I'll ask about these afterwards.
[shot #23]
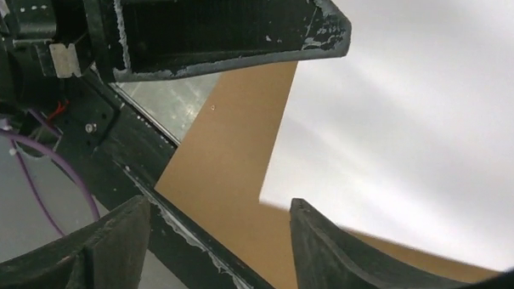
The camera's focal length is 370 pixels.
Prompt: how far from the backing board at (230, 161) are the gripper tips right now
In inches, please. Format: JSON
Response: {"value_in": 9.1}

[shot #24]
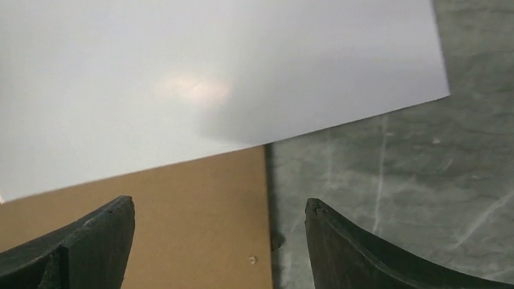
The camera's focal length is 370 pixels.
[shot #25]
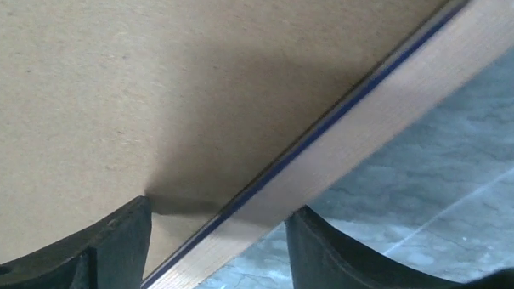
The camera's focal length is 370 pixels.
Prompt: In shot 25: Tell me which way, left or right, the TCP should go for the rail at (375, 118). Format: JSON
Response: {"value": "right"}

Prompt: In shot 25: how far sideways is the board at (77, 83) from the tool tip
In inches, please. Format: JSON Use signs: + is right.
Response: {"right_in": -2.0}

